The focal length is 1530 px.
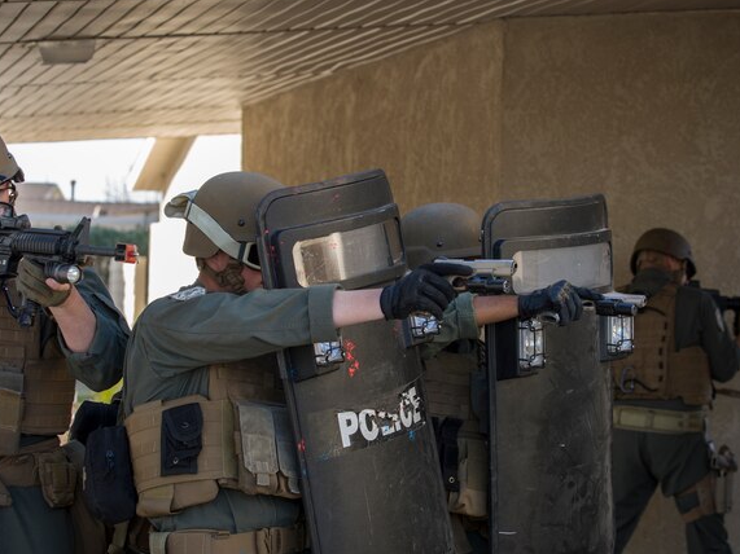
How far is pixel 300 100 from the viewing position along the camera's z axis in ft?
33.5

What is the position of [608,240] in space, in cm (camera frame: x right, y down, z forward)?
(68, -10, 435)

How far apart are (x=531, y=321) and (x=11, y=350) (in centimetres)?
146

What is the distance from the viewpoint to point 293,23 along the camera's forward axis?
296 inches

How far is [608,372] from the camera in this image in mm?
4423

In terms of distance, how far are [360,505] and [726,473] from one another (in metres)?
3.61

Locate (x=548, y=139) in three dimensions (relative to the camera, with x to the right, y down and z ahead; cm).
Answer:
(83, -64, 710)

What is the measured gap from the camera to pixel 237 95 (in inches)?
424

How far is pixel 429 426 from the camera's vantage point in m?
3.92

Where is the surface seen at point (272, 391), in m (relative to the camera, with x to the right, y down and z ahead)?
(-0.24, 0.29, 3.81)

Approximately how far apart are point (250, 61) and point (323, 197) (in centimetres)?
541

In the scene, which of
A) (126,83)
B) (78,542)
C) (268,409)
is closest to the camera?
(268,409)

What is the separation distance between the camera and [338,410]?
365 centimetres

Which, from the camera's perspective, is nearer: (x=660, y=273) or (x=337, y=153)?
(x=660, y=273)

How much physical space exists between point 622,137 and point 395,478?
3.78m

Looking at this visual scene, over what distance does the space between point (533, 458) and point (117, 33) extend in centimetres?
409

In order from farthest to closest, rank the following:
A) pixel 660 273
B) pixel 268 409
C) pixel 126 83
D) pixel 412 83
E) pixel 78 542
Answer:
pixel 126 83 → pixel 412 83 → pixel 660 273 → pixel 78 542 → pixel 268 409

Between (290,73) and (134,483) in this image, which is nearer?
(134,483)

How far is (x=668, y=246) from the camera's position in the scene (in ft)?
22.6

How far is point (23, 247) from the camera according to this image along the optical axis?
3.88 m

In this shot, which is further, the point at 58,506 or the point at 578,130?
the point at 578,130

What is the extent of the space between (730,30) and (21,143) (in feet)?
27.0

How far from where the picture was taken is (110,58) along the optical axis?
27.6 ft
